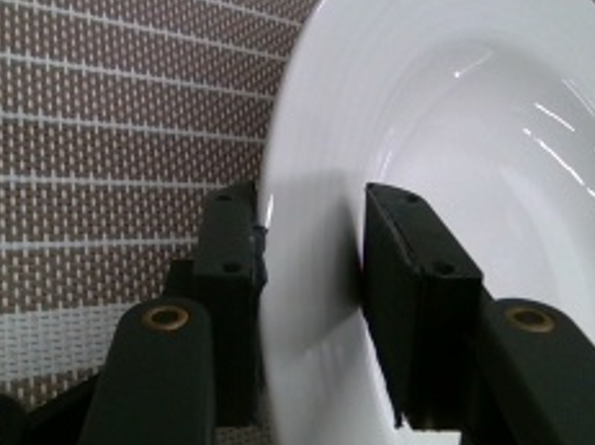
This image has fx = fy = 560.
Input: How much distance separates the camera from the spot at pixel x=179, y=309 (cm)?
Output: The estimated depth of the spot at pixel x=179, y=309 from the camera is 7.1 centimetres.
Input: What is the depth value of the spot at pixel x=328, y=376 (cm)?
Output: From the lens, the spot at pixel x=328, y=376 is about 8.9 centimetres away.
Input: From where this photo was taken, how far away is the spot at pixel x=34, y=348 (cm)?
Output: Relative to the camera, the spot at pixel x=34, y=348 sits at a depth of 9.8 centimetres.
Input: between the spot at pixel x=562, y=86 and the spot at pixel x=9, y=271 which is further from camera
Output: Comparing the spot at pixel x=562, y=86 with the spot at pixel x=9, y=271, the object at greater depth is the spot at pixel x=562, y=86.
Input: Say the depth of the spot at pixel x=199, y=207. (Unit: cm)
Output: The camera is separated from the spot at pixel x=199, y=207 by 12.7 centimetres.
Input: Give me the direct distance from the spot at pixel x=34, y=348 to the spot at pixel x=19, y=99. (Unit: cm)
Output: The distance of the spot at pixel x=34, y=348 from the spot at pixel x=19, y=99 is about 4.8 centimetres.
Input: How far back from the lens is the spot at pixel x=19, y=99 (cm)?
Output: The camera's distance to the spot at pixel x=19, y=99 comes out to 10.6 centimetres.
